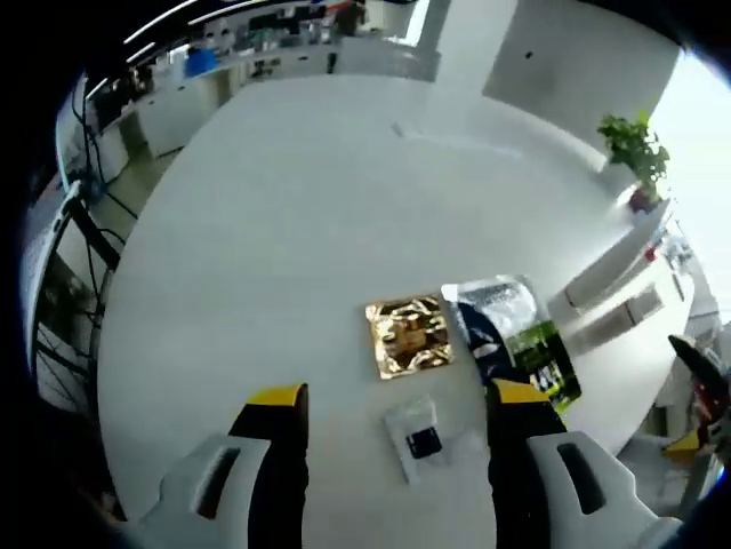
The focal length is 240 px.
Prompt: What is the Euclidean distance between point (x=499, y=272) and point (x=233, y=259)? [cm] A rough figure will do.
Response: about 27 centimetres

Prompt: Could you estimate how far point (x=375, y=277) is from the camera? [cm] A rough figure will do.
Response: about 21 centimetres

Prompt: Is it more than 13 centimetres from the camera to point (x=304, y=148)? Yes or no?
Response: yes

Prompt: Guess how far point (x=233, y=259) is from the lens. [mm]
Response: about 199 millimetres

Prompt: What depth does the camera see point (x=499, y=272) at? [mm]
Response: about 237 millimetres

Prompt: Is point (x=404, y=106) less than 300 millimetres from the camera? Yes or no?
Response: no

